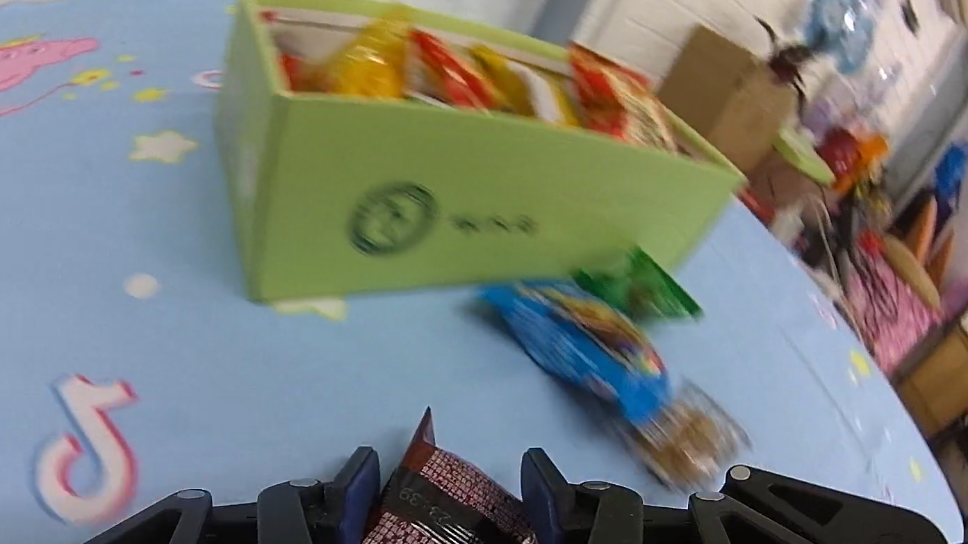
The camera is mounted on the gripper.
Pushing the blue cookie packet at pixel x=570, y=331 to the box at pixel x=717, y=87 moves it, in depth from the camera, farther
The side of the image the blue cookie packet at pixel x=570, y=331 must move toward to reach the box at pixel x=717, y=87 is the right.
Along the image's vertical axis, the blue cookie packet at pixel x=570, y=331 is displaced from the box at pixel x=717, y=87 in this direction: down.
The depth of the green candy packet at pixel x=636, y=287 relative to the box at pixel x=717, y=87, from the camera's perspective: closer.
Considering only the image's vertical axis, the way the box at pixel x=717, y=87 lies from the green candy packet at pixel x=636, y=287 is up.
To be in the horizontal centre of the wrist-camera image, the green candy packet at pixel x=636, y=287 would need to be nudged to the left.
